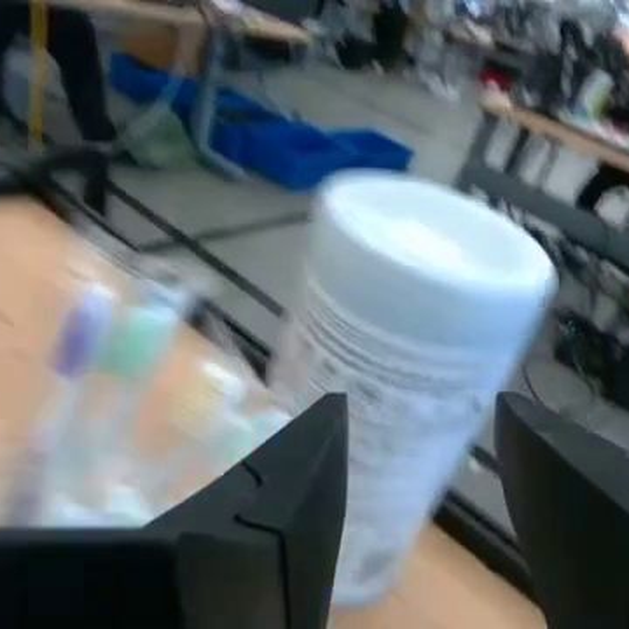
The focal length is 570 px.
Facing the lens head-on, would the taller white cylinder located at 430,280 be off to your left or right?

left

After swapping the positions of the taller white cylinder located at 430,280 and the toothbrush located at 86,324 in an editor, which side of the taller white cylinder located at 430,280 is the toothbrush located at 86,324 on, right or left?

right

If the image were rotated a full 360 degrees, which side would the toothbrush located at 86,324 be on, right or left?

left

